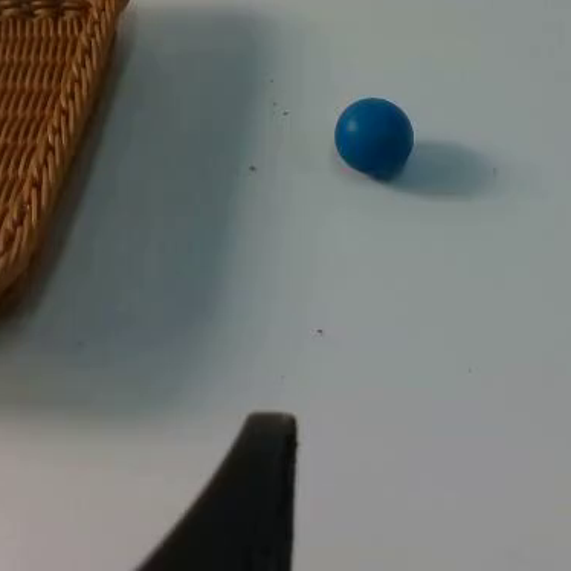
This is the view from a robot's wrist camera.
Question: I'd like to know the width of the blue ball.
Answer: about 4.3 cm

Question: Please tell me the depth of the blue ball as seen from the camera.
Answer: about 48.3 cm

